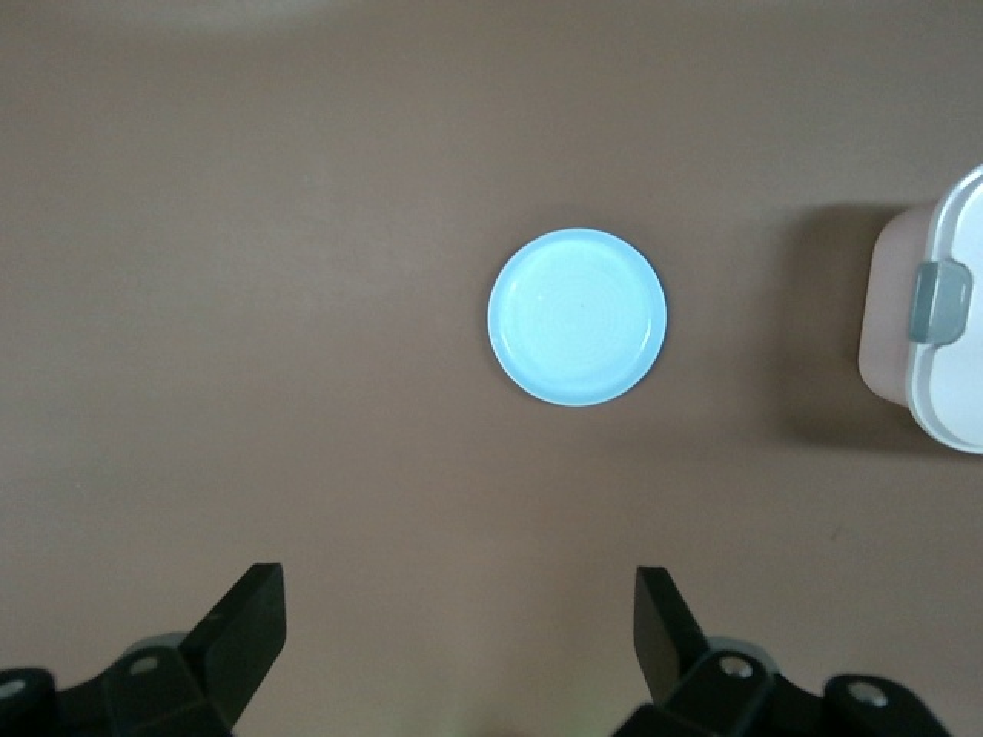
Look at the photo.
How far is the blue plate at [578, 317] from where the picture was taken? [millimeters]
Approximately 635 mm

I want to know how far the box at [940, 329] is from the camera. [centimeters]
Approximately 46.6 cm

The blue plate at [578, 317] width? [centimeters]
Approximately 18.8 cm

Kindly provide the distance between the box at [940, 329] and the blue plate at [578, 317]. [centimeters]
Approximately 31.5 cm

